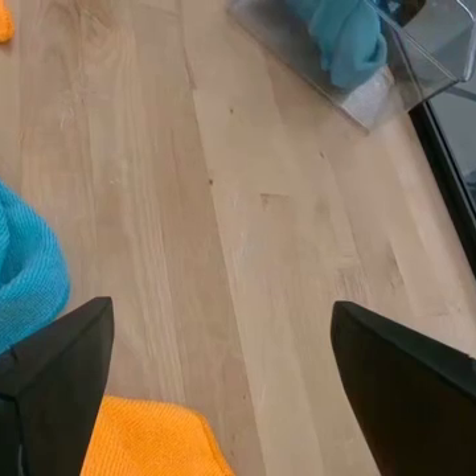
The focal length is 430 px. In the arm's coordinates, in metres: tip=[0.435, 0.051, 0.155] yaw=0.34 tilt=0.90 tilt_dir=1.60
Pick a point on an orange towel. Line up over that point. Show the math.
Orange towel: at (146, 443)
Going straight down, the gripper lands at: (100, 396)
Gap right in the image ~ 0.023 m
Gap up in the image ~ -0.024 m
Image right, in the arm's axes = (cos(yaw), sin(yaw)) = (cos(0.34), sin(0.34)) = (0.943, 0.333)
Image up, in the arm's axes = (-sin(yaw), cos(yaw)) = (-0.333, 0.943)
Move = gap right * image right + gap up * image up = 0.023 * (0.943, 0.333) + (-0.024) * (-0.333, 0.943) = (0.030, -0.015) m
Goal = tip + move = (0.435, 0.051) + (0.030, -0.015) = (0.465, 0.036) m
Length of the move = sqrt(0.030**2 + (-0.015)**2) = 0.034 m
Already lined up (within 0.02 m)? 0.034 >= 0.02, so no
